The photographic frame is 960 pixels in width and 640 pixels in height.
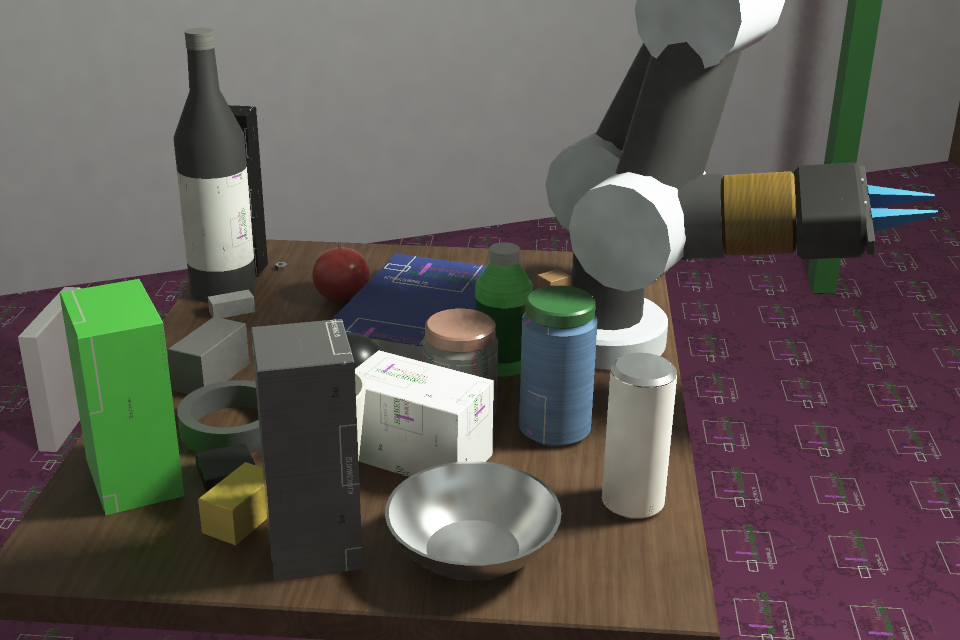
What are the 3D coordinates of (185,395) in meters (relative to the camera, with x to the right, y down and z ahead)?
(-0.289, 0.074, 1.161)

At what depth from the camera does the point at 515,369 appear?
120.3 centimetres

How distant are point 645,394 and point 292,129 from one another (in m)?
2.834

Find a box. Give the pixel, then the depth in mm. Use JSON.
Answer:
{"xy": [423, 415], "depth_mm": 1001}

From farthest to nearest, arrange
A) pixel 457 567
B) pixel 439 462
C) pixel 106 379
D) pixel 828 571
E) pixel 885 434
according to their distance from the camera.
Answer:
pixel 885 434 → pixel 828 571 → pixel 439 462 → pixel 106 379 → pixel 457 567

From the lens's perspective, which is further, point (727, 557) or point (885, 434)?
point (885, 434)

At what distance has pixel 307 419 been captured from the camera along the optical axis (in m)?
0.853

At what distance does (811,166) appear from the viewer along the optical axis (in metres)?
1.060

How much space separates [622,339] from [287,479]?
449 millimetres

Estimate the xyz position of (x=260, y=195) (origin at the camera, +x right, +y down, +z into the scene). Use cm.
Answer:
(-25.9, -14.7, 139.7)

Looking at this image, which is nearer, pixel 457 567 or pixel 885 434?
pixel 457 567

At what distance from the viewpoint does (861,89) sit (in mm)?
3264

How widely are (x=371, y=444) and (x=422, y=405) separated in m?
0.076

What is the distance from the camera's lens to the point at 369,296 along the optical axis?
1308mm

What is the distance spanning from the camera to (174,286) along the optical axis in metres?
3.544

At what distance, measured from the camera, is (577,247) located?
1.071 m

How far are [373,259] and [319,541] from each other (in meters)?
0.612

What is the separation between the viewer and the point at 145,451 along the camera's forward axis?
3.196ft
